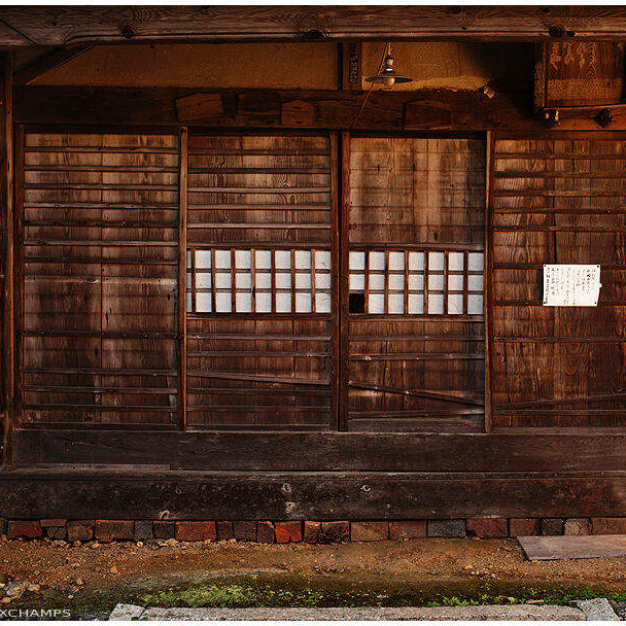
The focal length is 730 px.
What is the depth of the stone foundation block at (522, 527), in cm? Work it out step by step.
Edges: (509, 527), (539, 527)
Physical size ≈ 24.3 cm
Size in pixels = 539 - 509 = 30 px
Depth = focal length · physical size / size in pixels = 730 · 24.3 / 30 = 591.3 cm
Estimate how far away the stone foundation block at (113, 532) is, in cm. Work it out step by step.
Edges: (93, 531), (133, 531)
Physical size ≈ 31.3 cm
Size in pixels = 133 - 93 = 40 px
Depth = focal length · physical size / size in pixels = 730 · 31.3 / 40 = 571.2 cm
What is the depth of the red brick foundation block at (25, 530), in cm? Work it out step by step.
Edges: (7, 529), (42, 530)
Physical size ≈ 27.9 cm
Size in pixels = √((42 - 7)² + (530 - 529)²) = 35 px
Depth = focal length · physical size / size in pixels = 730 · 27.9 / 35 = 581.9 cm
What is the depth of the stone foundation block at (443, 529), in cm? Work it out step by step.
Edges: (426, 529), (465, 528)
Physical size ≈ 31.5 cm
Size in pixels = √((465 - 426)² + (529 - 528)²) = 39 px
Depth = focal length · physical size / size in pixels = 730 · 31.5 / 39 = 589.6 cm
